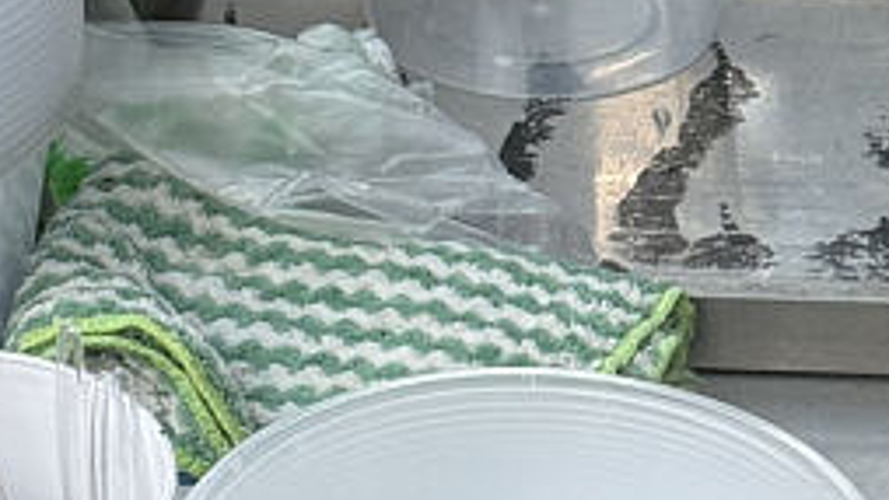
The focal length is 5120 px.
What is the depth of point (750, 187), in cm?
143.6
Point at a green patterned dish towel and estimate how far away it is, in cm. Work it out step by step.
Position in the image: (306, 309)
Endpoints: (26, 288), (691, 330)
Size in the image = √((691 − 26)² + (330 − 288)²) = 666 px
Physical size ≈ 17.3 cm
Distance from the camera = focal length × physical size ÷ size in the image = 5120 × 17.3 ÷ 666 = 133.0 cm
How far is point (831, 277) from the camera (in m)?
1.391
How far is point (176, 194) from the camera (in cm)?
135.9
